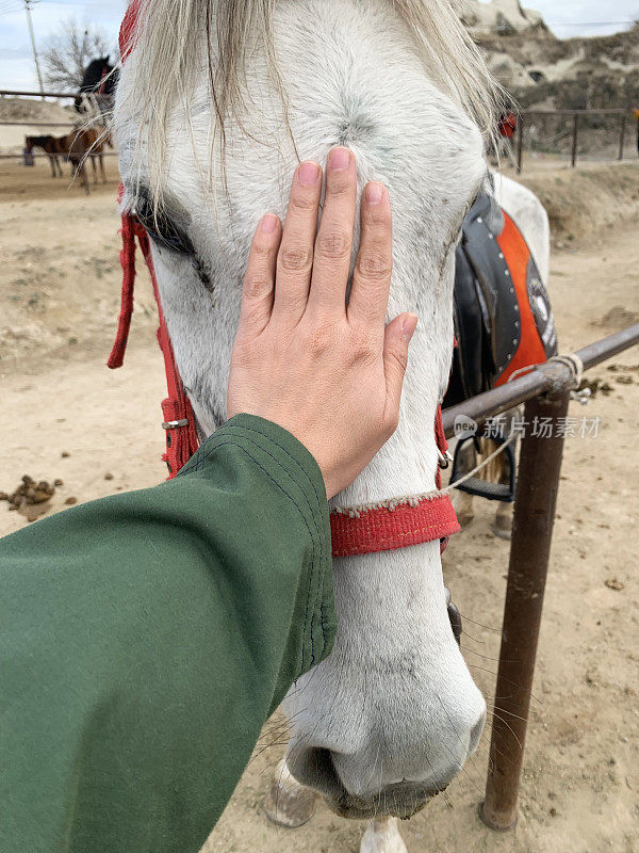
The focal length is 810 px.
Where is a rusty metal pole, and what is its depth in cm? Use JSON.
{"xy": [522, 607], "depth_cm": 164.6}
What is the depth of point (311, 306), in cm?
91.6
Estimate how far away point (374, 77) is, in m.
1.084
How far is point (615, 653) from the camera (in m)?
2.262
